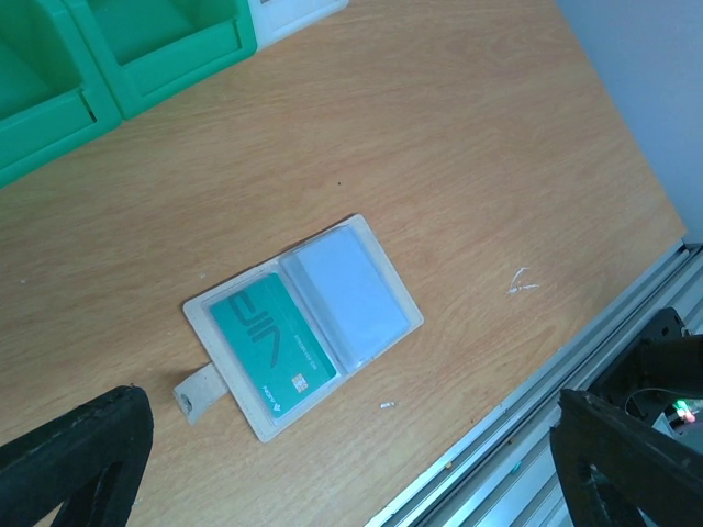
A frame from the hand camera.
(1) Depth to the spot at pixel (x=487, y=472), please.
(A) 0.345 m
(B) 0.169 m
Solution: (A) 0.345 m
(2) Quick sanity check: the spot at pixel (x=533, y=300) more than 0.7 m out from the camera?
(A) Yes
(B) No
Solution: (B) No
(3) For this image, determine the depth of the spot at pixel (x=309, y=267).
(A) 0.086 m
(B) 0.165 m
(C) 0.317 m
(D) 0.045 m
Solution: (C) 0.317 m
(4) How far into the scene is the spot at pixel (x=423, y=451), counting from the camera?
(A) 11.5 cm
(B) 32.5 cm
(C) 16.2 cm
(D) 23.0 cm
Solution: (B) 32.5 cm
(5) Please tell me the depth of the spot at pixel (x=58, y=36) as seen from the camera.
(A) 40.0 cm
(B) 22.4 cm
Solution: (B) 22.4 cm
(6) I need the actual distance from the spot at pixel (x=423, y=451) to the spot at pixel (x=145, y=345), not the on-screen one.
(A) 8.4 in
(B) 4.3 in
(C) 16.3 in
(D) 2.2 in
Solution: (A) 8.4 in
